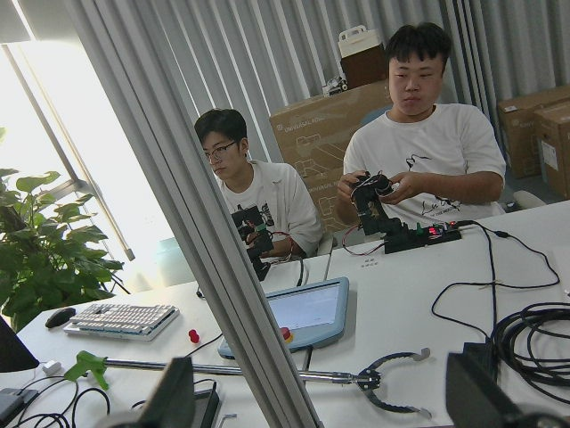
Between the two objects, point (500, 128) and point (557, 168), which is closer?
point (557, 168)

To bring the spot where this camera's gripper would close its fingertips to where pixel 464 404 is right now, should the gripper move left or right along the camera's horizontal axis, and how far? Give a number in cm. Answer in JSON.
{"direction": "right", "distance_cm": 4.5}

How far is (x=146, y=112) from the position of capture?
1.311 feet

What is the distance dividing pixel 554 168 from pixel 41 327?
2.640m

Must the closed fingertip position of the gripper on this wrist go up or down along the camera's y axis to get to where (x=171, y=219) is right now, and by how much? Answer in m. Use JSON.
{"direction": "up", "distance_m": 0.051}

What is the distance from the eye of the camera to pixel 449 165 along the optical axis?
1352 mm

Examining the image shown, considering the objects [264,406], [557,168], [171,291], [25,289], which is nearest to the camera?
[264,406]

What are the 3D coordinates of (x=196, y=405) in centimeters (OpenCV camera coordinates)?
(-17.9, 37.1, 78.7)

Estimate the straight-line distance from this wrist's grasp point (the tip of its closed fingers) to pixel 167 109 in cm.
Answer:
31.7

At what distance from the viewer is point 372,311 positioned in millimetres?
901

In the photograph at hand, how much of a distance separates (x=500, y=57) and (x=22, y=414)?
122.62 inches

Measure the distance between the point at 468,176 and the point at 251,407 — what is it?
0.951m

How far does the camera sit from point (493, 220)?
1.066 metres

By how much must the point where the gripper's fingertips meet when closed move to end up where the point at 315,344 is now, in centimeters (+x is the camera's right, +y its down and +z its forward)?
(4.1, 21.0, 67.7)

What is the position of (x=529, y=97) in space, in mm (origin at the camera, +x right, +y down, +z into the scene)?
(1603, -761, 2748)

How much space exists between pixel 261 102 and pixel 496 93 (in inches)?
66.14

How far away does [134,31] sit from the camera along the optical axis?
0.371 m

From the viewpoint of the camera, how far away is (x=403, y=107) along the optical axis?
135.1cm

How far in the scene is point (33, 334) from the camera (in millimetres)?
1410

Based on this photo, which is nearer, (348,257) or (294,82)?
(348,257)

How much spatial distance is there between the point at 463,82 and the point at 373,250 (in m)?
2.189

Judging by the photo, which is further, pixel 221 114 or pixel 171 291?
pixel 221 114

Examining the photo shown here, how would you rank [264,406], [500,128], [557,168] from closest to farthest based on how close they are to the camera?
[264,406] → [557,168] → [500,128]

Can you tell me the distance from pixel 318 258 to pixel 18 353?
0.767 metres

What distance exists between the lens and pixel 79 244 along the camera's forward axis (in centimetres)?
272.3

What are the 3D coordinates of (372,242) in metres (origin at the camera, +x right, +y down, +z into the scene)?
(0.236, 0.088, 1.178)

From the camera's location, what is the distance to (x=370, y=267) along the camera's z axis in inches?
42.05
